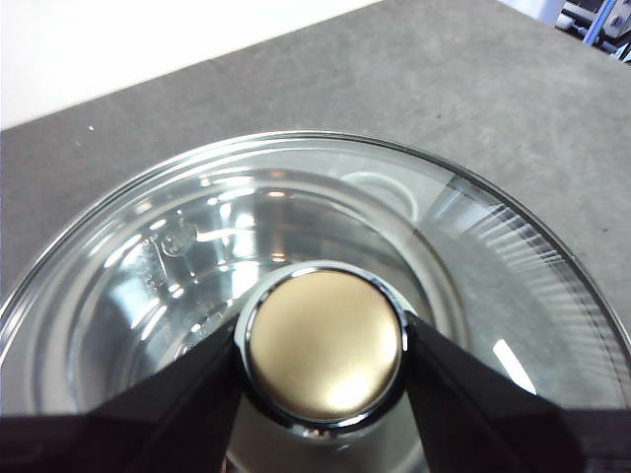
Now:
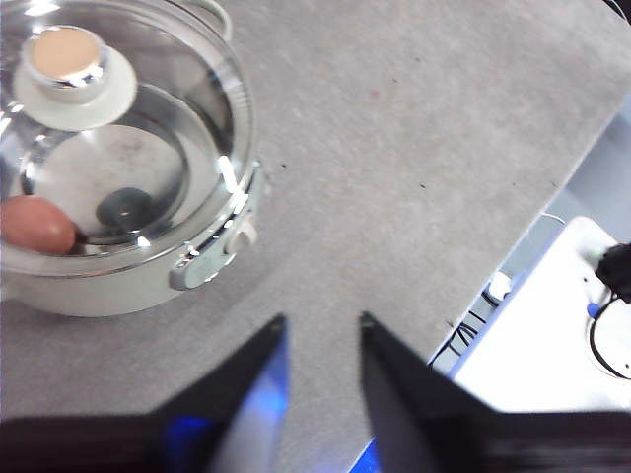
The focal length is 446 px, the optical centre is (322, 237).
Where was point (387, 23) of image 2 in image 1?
[561, 192]
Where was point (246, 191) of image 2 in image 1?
hidden
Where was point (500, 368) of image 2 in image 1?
out of view
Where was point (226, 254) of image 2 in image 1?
out of view
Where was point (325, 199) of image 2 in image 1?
hidden
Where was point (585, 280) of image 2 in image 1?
out of view
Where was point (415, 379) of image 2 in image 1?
on the gripper
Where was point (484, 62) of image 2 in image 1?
out of view
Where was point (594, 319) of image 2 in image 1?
out of view
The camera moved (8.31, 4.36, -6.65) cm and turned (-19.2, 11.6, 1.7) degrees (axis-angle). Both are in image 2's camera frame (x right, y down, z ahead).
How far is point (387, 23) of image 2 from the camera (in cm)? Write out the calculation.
Match in image 1: (561, 192)
Lens distortion: small
With the camera's turn undone = (561, 192) rotated by (19.2, -11.6, -1.7) degrees = (467, 34)
Parallax in x = 467 - 387 = 80 px
Pixels from centre = 467 - 322 = 145 px
Depth = (focal length * move right - pixels from centre * move ahead) / parallax = (446 * 8.31 - 145 * (-6.65)) / 80 = (3706.26 - (-964.25)) / 80 = 4670.51 / 80 = 58.4 cm
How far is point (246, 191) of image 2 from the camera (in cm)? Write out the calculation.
Match in image 1: hidden, so can't triangulate
Depth ≈ 34.4 cm
